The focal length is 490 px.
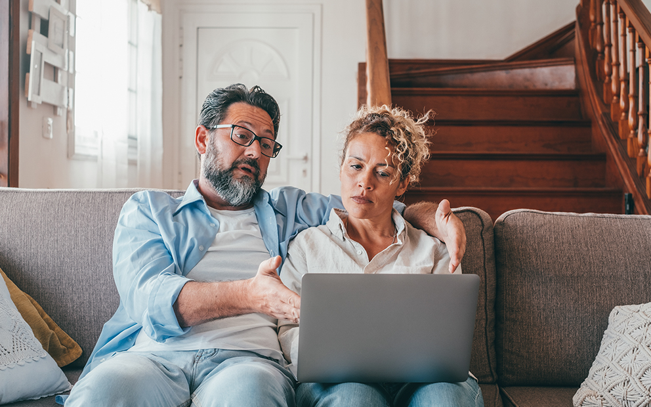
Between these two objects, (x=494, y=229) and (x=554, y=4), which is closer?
(x=494, y=229)

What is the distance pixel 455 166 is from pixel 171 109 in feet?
8.10

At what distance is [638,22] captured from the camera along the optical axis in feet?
7.68

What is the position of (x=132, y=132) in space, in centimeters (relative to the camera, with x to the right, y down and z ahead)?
(-137, -50, 348)

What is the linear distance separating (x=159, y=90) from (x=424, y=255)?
10.2ft

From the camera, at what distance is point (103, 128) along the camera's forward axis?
2.99 metres

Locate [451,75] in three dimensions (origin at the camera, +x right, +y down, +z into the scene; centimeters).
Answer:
(90, -92, 352)

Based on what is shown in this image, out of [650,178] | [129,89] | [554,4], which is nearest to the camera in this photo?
[650,178]

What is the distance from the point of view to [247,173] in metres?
1.40

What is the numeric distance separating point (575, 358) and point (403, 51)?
132 inches

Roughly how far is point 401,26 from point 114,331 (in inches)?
145

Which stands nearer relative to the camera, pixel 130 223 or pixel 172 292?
pixel 172 292

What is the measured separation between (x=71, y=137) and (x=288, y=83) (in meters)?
1.83

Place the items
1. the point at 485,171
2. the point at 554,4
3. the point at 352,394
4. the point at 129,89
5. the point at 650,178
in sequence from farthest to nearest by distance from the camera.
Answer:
the point at 554,4, the point at 129,89, the point at 485,171, the point at 650,178, the point at 352,394

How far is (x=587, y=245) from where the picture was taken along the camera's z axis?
1399 millimetres

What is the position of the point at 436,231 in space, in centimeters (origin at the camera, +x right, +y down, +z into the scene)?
(29, 7, 131)

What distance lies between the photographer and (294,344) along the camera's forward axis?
1115 millimetres

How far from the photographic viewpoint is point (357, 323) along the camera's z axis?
862 mm

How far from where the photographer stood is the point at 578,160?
274 centimetres

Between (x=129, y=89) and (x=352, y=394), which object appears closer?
(x=352, y=394)

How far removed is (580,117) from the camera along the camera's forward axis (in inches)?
121

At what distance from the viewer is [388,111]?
1.35 metres

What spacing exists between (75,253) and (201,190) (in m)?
0.39
